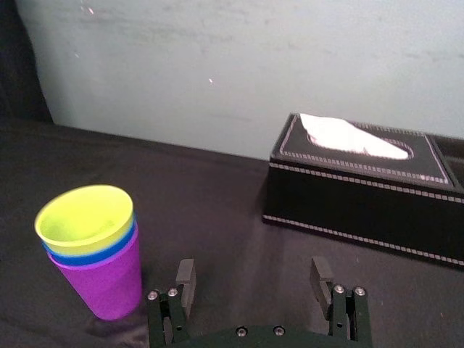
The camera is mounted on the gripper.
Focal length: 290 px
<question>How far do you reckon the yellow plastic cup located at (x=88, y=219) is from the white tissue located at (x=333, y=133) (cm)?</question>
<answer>25.9</answer>
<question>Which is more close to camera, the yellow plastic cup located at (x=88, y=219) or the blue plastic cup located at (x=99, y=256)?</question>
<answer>blue plastic cup</answer>
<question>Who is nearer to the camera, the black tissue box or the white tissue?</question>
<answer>black tissue box</answer>
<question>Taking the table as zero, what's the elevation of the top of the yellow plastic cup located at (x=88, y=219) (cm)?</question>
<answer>10.4</answer>
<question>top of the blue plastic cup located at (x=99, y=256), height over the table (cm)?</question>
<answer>9.1</answer>
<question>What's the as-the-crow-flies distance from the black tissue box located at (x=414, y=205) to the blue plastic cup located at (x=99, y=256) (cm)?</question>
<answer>27.7</answer>
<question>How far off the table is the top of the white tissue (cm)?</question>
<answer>11.2</answer>
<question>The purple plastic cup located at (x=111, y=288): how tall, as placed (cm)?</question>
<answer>8.0</answer>
